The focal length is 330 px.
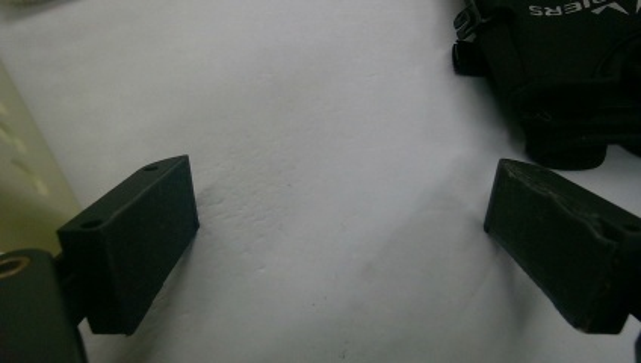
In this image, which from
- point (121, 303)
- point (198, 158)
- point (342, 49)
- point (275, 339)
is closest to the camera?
point (121, 303)

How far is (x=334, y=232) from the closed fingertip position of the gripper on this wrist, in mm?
18

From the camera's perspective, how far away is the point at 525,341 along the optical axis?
0.09m

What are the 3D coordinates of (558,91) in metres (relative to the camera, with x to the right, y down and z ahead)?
(0.075, -0.028, 0.102)

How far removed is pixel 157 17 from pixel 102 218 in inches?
4.24

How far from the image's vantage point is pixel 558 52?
107 millimetres

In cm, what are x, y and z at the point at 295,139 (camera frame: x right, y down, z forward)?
(-0.9, -1.4, 11.4)

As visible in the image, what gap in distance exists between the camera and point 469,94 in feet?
0.41

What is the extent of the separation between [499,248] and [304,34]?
0.11 meters

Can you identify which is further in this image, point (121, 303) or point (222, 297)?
point (222, 297)

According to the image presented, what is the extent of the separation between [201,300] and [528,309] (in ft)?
0.30

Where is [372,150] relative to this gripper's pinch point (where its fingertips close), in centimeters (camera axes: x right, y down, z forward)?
(0.8, -1.3, 0.2)

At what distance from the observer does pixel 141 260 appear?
0.07 metres

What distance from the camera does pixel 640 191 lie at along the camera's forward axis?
0.367ft

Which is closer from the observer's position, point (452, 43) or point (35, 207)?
point (35, 207)

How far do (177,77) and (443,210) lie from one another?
0.11 metres

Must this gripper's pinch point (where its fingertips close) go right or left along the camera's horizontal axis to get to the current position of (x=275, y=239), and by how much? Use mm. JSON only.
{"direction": "left", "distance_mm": 23}

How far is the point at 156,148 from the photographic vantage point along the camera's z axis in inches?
4.31

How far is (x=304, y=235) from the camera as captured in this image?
0.328ft

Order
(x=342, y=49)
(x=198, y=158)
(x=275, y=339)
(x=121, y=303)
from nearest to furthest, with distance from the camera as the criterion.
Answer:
1. (x=121, y=303)
2. (x=275, y=339)
3. (x=198, y=158)
4. (x=342, y=49)

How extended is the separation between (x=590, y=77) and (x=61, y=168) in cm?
17.0

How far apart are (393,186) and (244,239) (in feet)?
0.17

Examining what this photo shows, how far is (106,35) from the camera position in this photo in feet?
0.42

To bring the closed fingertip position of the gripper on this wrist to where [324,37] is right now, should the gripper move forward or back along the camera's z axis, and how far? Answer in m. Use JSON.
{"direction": "forward", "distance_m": 0.023}

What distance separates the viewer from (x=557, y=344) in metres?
0.09

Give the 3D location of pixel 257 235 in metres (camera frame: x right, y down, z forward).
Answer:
(-0.019, 0.016, 0.099)

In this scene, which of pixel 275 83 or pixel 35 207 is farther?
pixel 275 83
